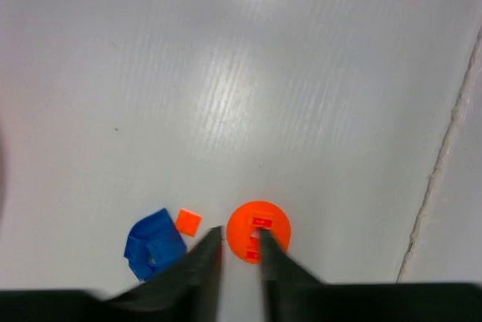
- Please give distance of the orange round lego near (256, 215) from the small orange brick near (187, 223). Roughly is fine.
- 50 millimeters
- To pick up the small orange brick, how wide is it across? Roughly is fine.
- 16 millimeters
